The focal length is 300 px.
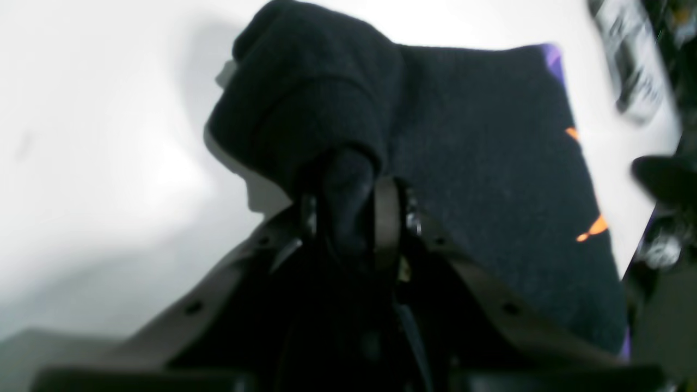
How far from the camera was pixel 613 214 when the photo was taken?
0.37 metres

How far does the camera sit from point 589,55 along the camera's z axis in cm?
39.4

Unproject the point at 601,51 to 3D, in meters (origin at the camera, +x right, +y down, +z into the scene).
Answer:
(0.353, -0.211, 0.417)

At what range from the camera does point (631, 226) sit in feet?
1.29

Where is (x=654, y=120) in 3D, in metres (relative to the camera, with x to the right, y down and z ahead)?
(0.528, -0.139, 0.510)

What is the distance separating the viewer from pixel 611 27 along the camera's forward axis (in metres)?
0.43

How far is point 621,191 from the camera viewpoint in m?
0.39

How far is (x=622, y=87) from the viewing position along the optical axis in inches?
16.74

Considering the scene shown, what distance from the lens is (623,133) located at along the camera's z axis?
0.42 metres

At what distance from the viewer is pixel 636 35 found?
0.45m

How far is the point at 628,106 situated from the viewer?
1.379 feet

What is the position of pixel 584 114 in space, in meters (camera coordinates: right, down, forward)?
(0.282, -0.105, 0.360)
